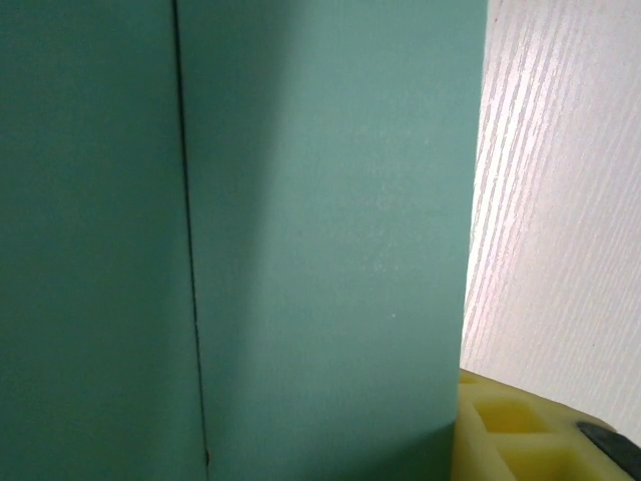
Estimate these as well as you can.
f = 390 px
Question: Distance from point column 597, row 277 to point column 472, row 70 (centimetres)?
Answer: About 15.6 cm.

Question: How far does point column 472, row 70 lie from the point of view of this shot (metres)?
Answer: That's 0.055 m.

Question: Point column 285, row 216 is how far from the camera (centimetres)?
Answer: Somewhere near 5.6 cm.

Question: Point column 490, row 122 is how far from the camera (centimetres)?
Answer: Estimated at 15.3 cm.

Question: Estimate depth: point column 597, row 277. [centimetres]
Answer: Roughly 16.8 cm from the viewpoint.

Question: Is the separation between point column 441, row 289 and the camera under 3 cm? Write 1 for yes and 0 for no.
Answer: 0

